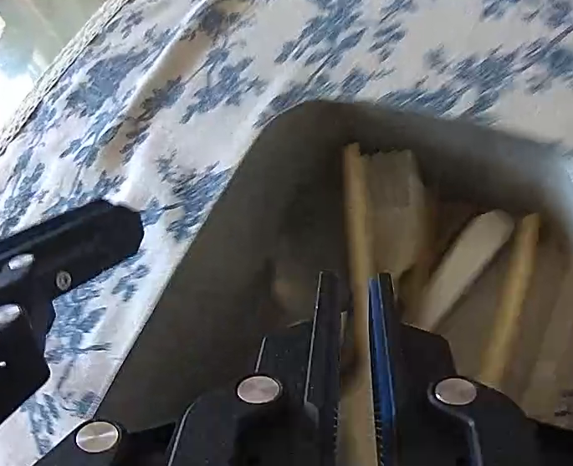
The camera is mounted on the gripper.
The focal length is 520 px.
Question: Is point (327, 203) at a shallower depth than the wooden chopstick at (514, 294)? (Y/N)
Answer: N.

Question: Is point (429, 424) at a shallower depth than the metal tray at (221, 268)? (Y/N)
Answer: Y.

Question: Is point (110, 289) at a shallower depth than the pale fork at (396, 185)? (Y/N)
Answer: N.

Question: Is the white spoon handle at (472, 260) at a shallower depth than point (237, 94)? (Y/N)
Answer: Y.

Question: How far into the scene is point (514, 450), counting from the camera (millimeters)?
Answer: 63 millimeters.

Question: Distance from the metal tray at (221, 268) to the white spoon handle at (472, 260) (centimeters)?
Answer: 9 centimeters.

